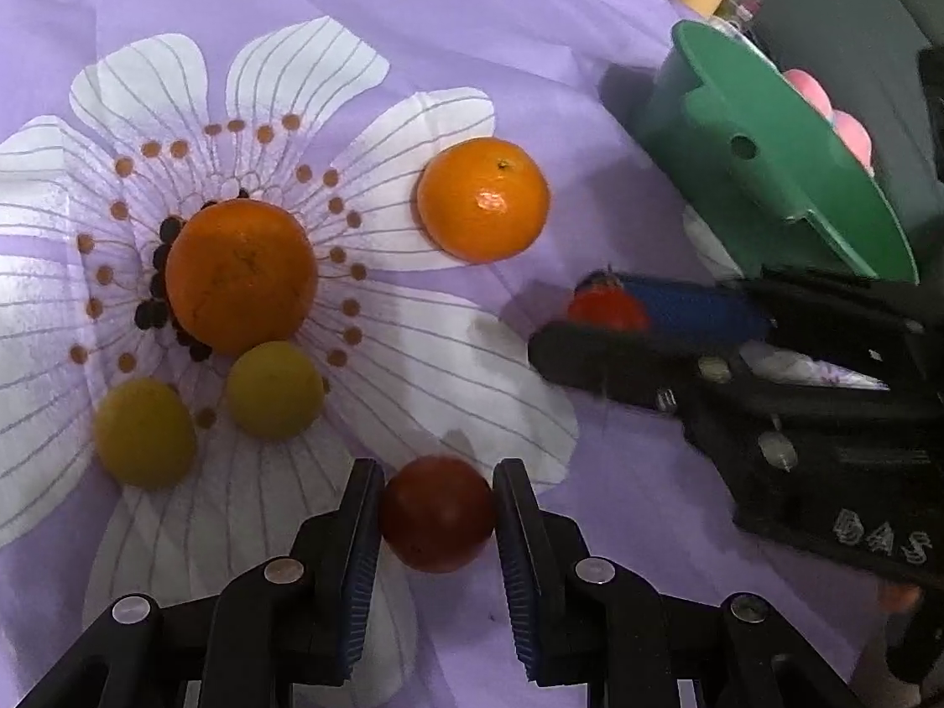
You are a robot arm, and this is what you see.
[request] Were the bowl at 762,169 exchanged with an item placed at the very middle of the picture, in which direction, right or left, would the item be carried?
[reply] right
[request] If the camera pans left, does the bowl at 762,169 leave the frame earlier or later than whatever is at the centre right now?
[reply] earlier
